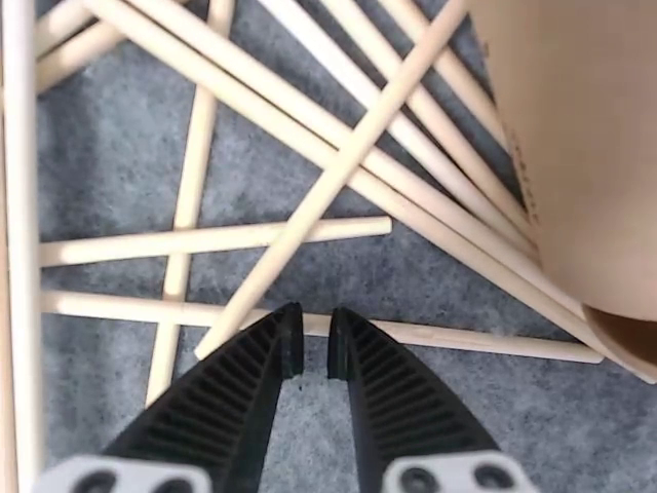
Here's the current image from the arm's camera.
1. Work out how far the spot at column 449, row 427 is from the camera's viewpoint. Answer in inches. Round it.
About 3 inches.
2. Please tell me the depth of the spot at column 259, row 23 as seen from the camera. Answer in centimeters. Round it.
Looks like 11 centimeters.
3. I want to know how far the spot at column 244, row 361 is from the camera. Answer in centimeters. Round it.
The camera is 10 centimeters from the spot at column 244, row 361.
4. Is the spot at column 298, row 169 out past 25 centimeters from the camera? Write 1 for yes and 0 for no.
0
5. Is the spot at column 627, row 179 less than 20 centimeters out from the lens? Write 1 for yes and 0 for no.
1
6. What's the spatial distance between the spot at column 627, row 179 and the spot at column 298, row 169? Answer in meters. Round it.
Around 0.07 meters, point to point.
